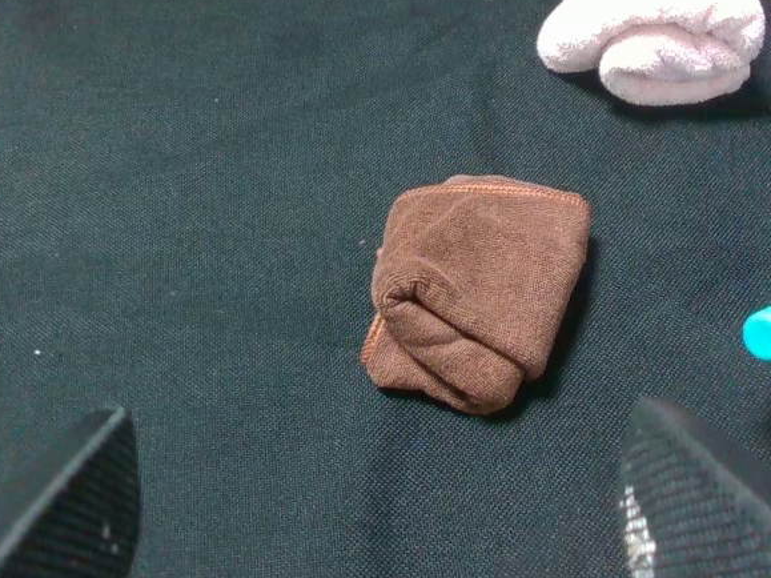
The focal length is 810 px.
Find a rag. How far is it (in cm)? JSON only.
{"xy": [478, 290], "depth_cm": 36.1}
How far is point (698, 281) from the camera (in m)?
0.40
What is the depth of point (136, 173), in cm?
45.7
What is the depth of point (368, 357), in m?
0.37
